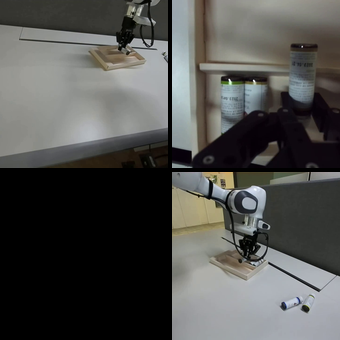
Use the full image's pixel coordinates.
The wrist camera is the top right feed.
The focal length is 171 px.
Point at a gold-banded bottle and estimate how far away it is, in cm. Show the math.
Position in the image: (256, 98)
Endpoints: (244, 95), (267, 95)
Apparent size = 267 − 244 = 23 px
Physical size ≈ 2.2 cm
Distance from the camera = focal length × physical size ÷ apparent size = 171 × 2.2 ÷ 23 = 16.4 cm
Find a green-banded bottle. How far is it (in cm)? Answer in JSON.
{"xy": [232, 105], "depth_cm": 16.4}
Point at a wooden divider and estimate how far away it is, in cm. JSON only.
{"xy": [241, 68], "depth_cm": 16.1}
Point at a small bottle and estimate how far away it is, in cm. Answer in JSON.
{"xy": [303, 77], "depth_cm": 15.0}
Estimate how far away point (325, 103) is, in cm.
14.4
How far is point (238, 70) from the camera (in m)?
0.16
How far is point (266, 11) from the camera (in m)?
0.18
